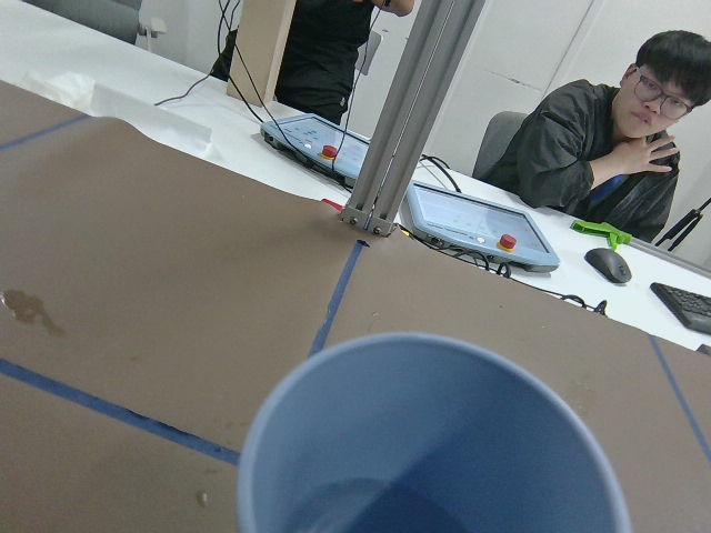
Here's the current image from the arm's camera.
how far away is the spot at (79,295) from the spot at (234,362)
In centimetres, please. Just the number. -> 13.7
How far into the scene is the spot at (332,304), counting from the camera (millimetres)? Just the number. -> 511
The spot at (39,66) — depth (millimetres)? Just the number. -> 1031
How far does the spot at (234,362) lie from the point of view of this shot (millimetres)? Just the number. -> 407
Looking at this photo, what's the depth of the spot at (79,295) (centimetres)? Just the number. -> 41.2
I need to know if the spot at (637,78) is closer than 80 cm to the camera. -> No.
